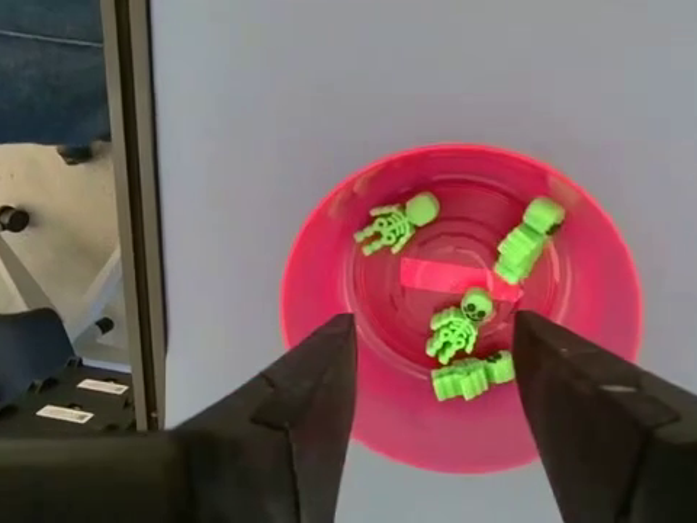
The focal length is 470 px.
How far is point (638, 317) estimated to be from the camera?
13.8 cm

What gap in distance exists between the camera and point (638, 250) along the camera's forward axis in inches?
6.81

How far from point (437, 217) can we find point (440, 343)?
5.1 centimetres

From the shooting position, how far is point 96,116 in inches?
17.02

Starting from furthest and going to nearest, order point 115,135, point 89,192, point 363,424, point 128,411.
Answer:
point 89,192, point 128,411, point 115,135, point 363,424

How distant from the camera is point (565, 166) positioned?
0.561ft

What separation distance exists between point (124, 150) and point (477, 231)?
154mm

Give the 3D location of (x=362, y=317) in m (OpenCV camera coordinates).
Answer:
(0.006, 0.024, 0.203)

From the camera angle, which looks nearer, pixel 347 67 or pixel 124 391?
pixel 347 67

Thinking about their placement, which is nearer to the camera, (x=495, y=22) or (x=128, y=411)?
(x=495, y=22)

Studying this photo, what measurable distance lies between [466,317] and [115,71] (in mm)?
174

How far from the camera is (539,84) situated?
0.165 metres

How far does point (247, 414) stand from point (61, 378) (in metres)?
0.483

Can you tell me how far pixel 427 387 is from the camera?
198 mm

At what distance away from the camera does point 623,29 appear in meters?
0.154

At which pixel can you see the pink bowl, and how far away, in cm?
[320, 276], 18.4 cm

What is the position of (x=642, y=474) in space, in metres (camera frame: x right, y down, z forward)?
(0.038, 0.027, 0.057)

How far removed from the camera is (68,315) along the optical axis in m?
1.114
